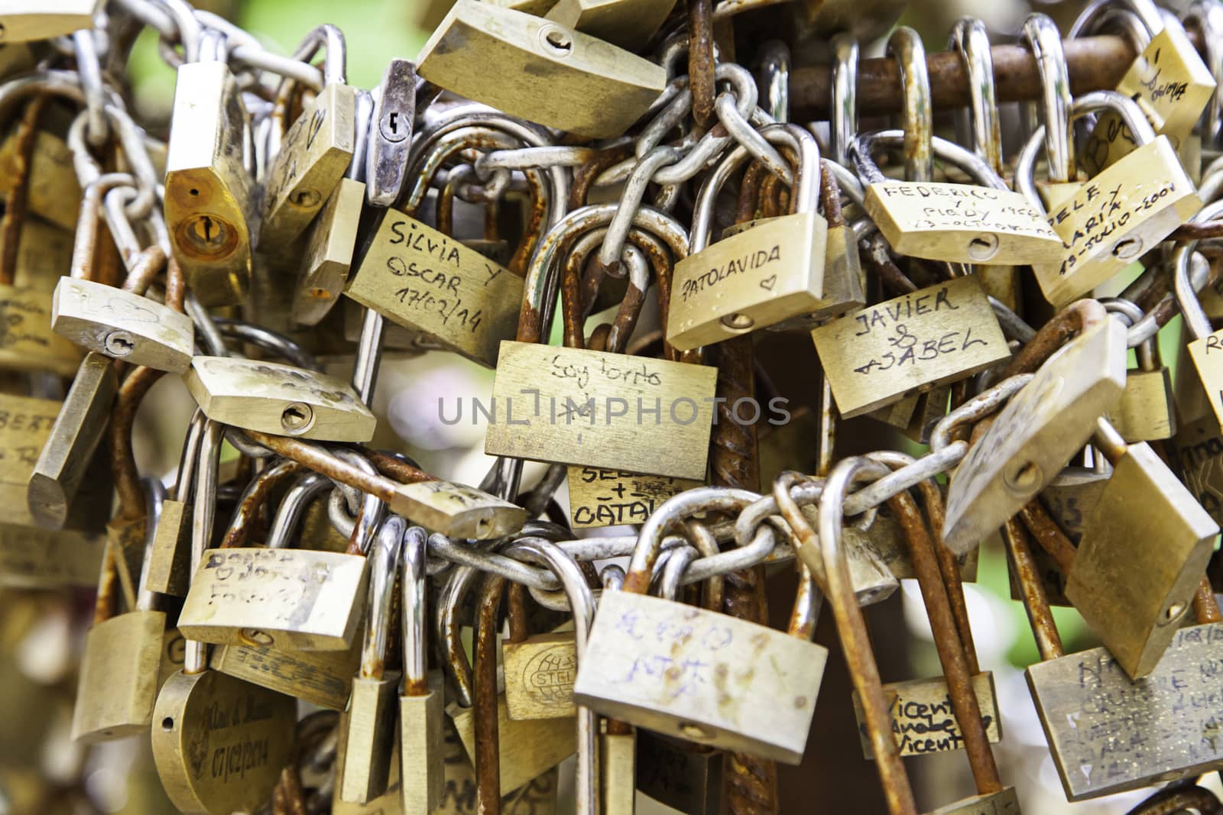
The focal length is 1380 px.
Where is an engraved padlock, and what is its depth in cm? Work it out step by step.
Location: (311, 144)
Edge pixels: (279, 250), (340, 32)
Size in the image = √((340 - 279)² + (250 - 32)²) = 226 px
Actual size ≈ 4.2 cm
Depth = focal length × actual size / size in the image = 1380 × 4.2 / 226 = 25.6 cm
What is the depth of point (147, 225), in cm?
27.6
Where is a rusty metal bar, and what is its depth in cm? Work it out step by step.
Location: (954, 79)
Edge pixels: (790, 95), (1135, 56)
Size in the image = √((1135 - 790)² + (95 - 56)²) = 347 px
Actual size ≈ 6.8 cm
Depth = focal length × actual size / size in the image = 1380 × 6.8 / 347 = 27.0 cm
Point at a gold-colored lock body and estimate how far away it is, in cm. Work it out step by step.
Location: (209, 185)
Edge pixels: (202, 63), (217, 305)
Size in the image = √((217 - 202)² + (305 - 63)²) = 242 px
Actual size ≈ 4.5 cm
Depth = focal length × actual size / size in the image = 1380 × 4.5 / 242 = 25.7 cm
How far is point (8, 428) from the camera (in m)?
0.283
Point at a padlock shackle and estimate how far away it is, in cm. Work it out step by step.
Location: (205, 525)
Edge pixels: (189, 674), (209, 419)
Size in the image = √((209 - 189)² + (674 - 419)²) = 256 px
Actual size ≈ 4.7 cm
Depth = focal length × actual size / size in the image = 1380 × 4.7 / 256 = 25.3 cm
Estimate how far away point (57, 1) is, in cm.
26.3
